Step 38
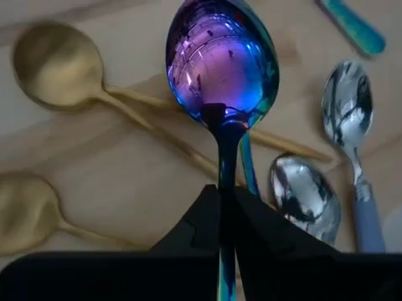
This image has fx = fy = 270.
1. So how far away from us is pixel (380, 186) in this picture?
It's roughly 174 millimetres from the lens.
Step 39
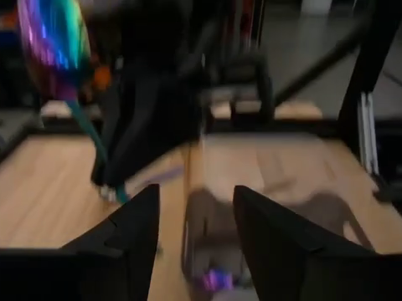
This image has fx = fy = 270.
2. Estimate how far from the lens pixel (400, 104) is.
It's 2746 millimetres away.
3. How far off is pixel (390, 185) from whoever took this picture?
The camera is 665 millimetres from pixel (390, 185).
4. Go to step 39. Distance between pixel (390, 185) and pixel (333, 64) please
Roughly 335 millimetres in a straight line.
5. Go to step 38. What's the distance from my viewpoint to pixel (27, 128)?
About 138 millimetres.
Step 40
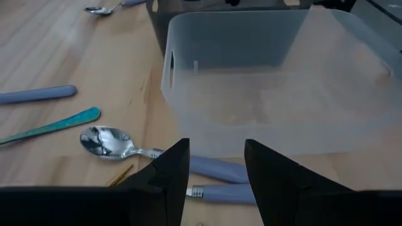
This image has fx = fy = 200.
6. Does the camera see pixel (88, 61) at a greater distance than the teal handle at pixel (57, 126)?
Yep.
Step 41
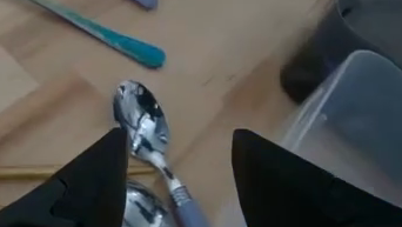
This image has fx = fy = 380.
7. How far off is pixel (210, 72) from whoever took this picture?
The camera is 301 millimetres from pixel (210, 72).
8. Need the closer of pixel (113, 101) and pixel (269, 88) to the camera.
Pixel (113, 101) is closer.
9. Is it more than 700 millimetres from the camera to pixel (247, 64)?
Nope.
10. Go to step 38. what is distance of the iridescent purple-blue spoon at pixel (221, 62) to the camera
Close to 93 millimetres.
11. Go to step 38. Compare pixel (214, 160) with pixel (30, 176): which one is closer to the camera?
Pixel (30, 176).
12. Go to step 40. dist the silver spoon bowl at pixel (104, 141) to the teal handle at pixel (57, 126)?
I'd say 72 millimetres.
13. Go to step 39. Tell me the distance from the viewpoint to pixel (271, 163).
The camera is 550 millimetres from pixel (271, 163).
